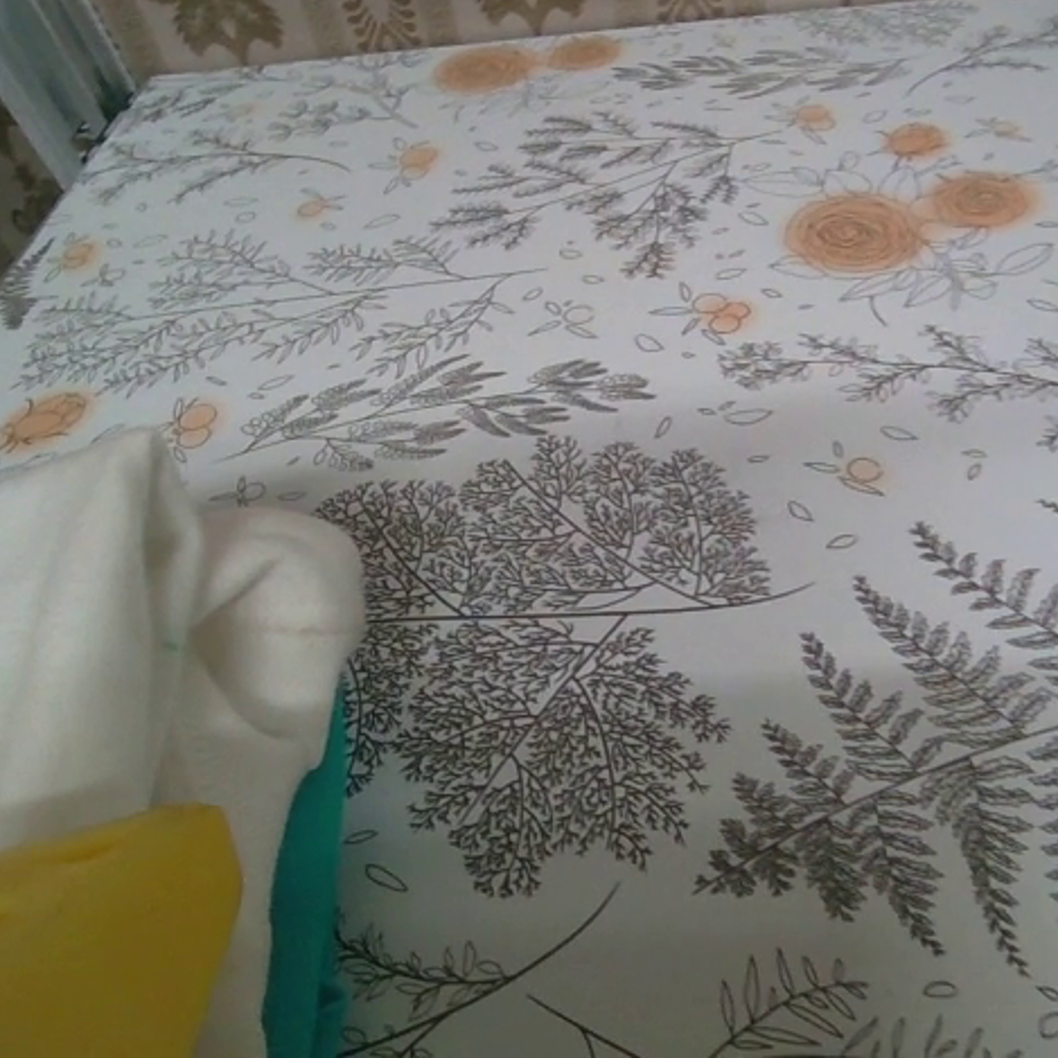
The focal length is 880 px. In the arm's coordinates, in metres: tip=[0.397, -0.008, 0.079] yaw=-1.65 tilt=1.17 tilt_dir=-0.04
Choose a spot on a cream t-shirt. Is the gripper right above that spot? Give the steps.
Cream t-shirt: at (82, 655)
Where the gripper would land: (700, 984)
Error right in the picture ≈ -0.071 m
Error up in the picture ≈ 0.021 m
Picture right, in the arm's axes = (cos(yaw), sin(yaw)) = (cos(-1.65), sin(-1.65)) = (-0.079, -0.997)
Picture up, in the arm's axes = (-sin(yaw), cos(yaw)) = (0.997, -0.079)
Move = error right * picture right + error up * picture up = -0.071 * (-0.079, -0.997) + 0.021 * (0.997, -0.079) = (0.027, 0.069) m
Goal = tip + move = (0.397, -0.008) + (0.027, 0.069) = (0.424, 0.061) m
Distance to move = sqrt(0.027^2 + 0.069^2) = 0.074 m
Lined up (within 0.02 m)? 0.074 >= 0.02, so no
